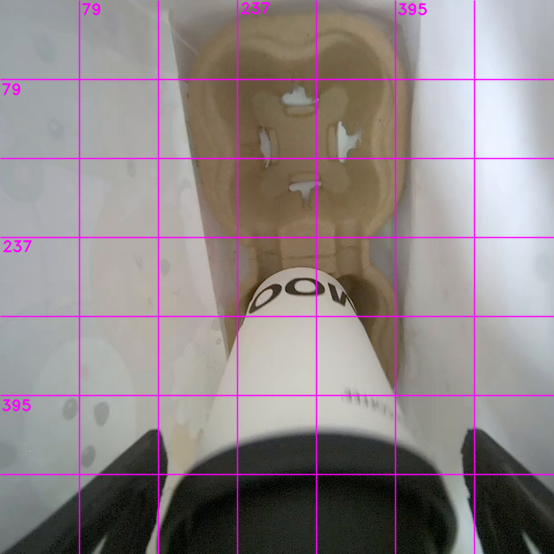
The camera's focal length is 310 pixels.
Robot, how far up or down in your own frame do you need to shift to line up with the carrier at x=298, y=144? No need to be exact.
Just 7 cm up.

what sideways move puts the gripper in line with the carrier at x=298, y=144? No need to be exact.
That's 1 cm left.

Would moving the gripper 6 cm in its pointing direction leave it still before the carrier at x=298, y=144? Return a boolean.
True

